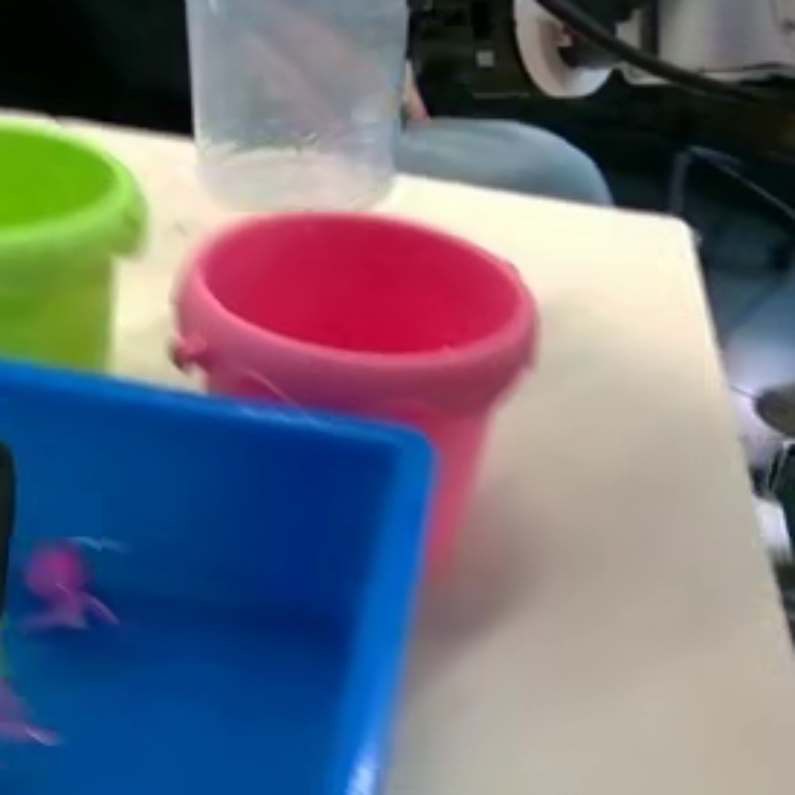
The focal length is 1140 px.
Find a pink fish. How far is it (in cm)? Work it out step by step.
Location: (53, 573)
Edge pixels: (67, 540), (72, 627)
Size in pixels = sqrt((72 - 67)^2 + (627 - 540)^2) = 87 px
Actual size: about 2.6 cm
Distance = focal length * actual size / size in pixels = 1140 * 2.6 / 87 = 34.1 cm
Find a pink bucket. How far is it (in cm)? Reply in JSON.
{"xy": [338, 311], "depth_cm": 40.4}
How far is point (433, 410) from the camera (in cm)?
32.8
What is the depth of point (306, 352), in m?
0.320
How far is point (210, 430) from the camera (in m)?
0.310
